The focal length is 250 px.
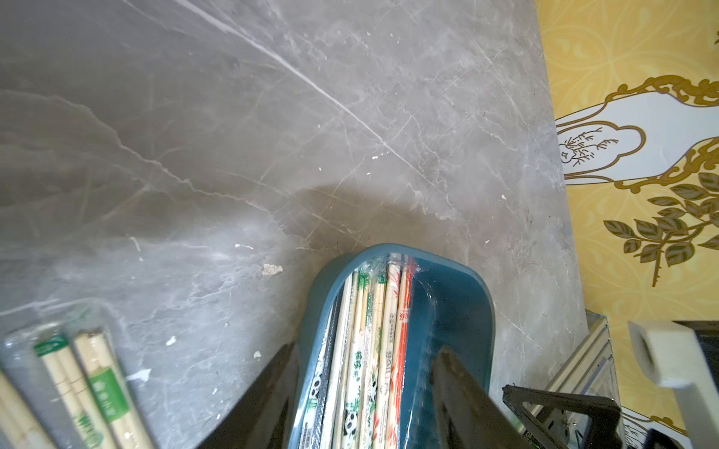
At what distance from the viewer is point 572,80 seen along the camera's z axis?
0.437m

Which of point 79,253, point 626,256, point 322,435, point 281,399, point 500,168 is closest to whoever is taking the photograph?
point 281,399

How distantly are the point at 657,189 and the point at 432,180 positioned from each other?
0.406 m

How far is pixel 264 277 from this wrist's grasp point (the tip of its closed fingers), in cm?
11.7

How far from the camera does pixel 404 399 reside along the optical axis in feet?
0.784

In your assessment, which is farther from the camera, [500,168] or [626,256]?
[626,256]

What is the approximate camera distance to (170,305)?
0.522 ft

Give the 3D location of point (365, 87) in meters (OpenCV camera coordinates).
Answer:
(0.005, -0.116, 0.238)

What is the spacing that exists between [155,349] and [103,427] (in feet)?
0.132

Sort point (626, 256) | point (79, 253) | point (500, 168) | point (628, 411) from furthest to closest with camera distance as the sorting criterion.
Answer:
point (628, 411) > point (626, 256) > point (500, 168) > point (79, 253)

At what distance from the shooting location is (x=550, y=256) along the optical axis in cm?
39.1

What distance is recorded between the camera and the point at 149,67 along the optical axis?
0.159 m

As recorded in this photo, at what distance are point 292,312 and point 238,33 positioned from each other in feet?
0.662

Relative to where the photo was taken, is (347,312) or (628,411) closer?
(347,312)

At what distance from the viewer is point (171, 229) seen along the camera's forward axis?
16.1 centimetres

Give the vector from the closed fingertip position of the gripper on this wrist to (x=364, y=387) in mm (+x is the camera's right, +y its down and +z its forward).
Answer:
(3, 79, 110)

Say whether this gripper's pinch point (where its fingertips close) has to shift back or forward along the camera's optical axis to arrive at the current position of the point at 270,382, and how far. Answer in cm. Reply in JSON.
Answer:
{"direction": "back", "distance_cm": 2.1}

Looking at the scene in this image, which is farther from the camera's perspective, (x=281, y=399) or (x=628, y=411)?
(x=628, y=411)

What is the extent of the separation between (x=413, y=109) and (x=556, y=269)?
343 mm

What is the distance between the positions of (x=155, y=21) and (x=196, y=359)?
0.681 ft

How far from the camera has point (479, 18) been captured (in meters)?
0.328

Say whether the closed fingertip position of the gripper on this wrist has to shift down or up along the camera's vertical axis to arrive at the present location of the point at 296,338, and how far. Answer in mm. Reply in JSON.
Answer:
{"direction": "down", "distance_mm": 38}

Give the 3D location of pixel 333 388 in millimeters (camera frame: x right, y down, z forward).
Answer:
(-21, 122, 192)

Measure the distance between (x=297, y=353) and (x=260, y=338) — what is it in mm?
109

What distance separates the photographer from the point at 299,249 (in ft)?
0.660

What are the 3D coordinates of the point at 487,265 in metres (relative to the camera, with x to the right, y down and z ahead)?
(0.159, 0.055, 0.314)

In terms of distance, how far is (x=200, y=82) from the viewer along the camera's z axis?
17.3 cm
